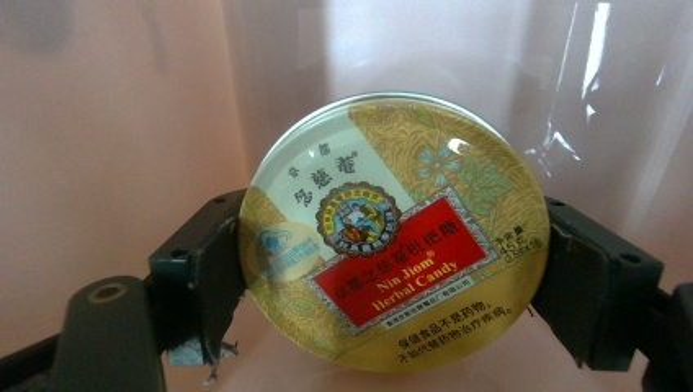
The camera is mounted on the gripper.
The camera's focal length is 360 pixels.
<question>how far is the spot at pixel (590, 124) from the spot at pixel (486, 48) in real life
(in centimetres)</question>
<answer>4.7</answer>
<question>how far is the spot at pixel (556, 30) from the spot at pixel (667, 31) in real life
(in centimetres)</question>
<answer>2.7</answer>
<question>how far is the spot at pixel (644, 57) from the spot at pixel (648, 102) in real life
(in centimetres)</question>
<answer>1.5</answer>
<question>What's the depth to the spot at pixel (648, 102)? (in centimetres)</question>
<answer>11.2</answer>
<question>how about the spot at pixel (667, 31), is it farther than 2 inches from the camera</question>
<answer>Yes</answer>
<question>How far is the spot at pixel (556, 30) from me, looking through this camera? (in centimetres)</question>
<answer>11.3</answer>
